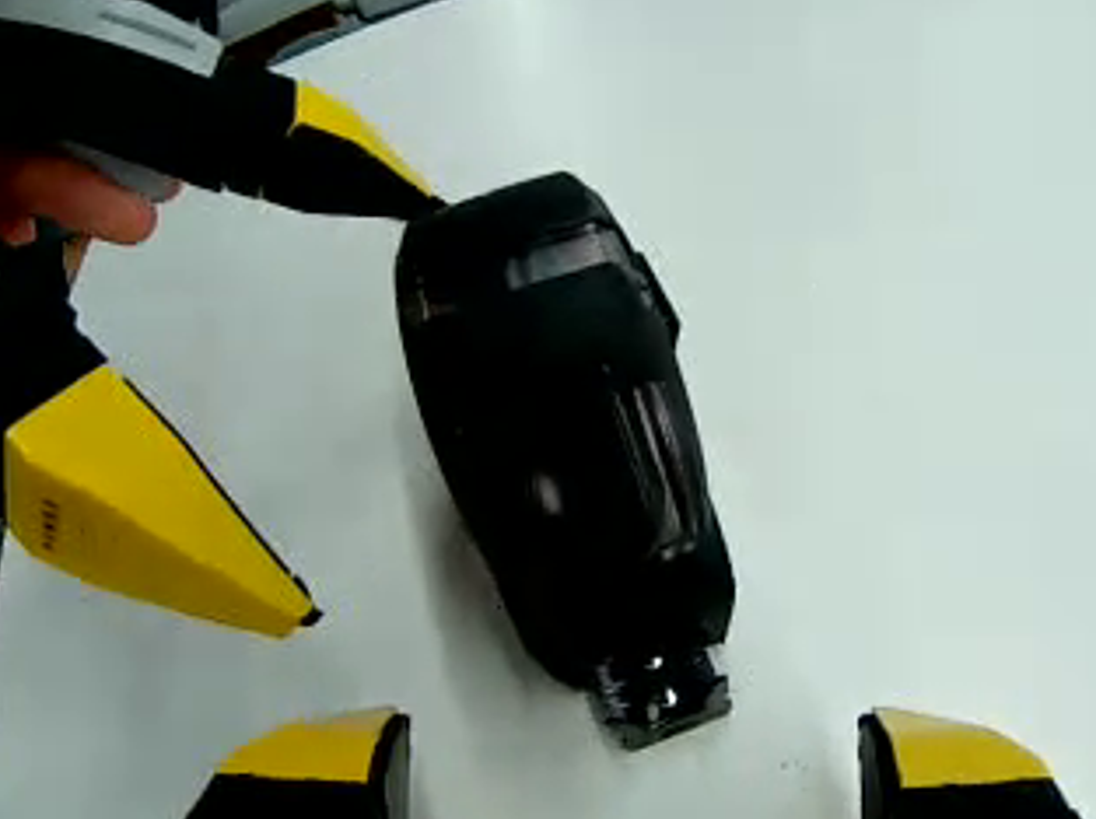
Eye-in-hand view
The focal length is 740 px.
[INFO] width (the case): 45 millimetres.
